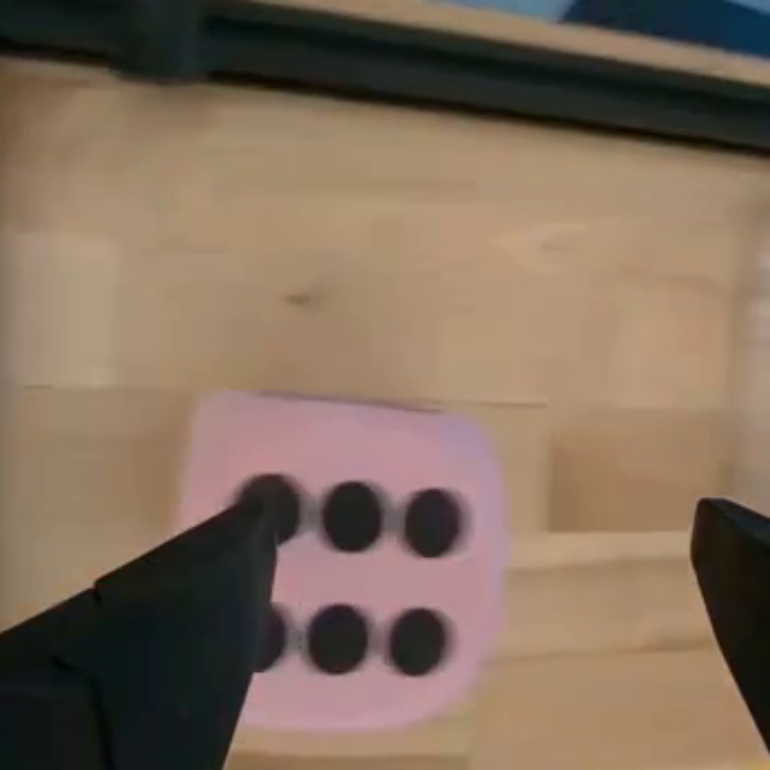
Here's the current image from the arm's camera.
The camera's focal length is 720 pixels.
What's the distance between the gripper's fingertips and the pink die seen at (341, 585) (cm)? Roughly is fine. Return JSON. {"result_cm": 15}
